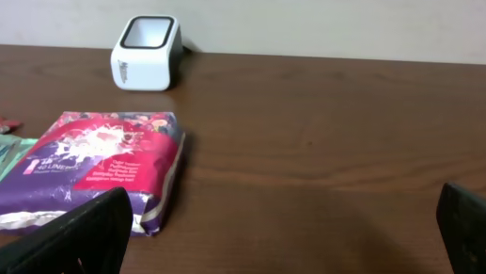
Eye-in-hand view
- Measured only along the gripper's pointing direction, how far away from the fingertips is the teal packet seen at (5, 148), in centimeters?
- 18.6 cm ahead.
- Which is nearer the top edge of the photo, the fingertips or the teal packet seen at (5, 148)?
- The teal packet seen at (5, 148) is closer to the top edge than the fingertips.
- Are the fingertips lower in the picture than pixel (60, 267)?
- No.
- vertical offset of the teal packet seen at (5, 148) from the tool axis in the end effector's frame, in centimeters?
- Move the gripper 9.8 cm down.
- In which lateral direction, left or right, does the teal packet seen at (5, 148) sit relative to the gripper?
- For the teal packet seen at (5, 148), it's left.
